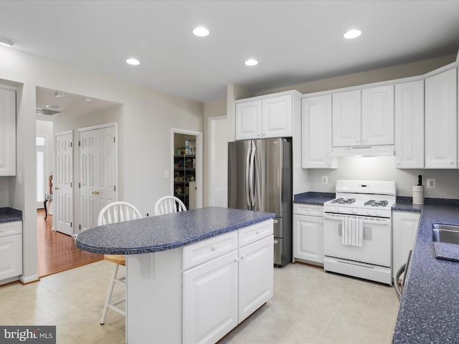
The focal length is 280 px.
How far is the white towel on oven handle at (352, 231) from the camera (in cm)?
326.4
